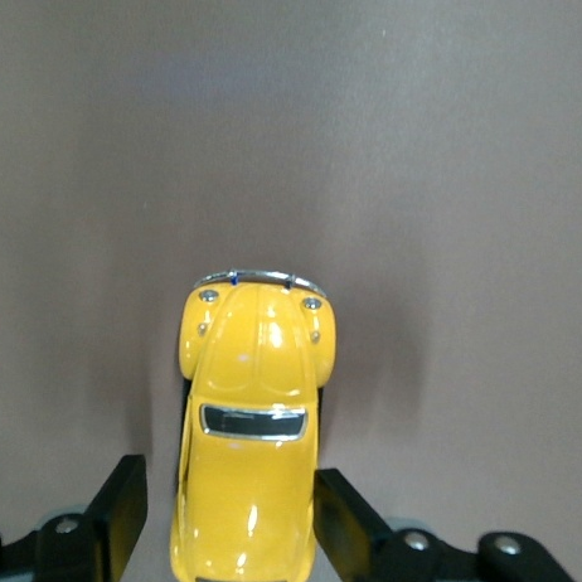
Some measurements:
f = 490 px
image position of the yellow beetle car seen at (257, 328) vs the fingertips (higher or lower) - higher
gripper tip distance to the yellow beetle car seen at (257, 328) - 6.0 centimeters
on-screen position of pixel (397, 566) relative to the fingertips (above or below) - below
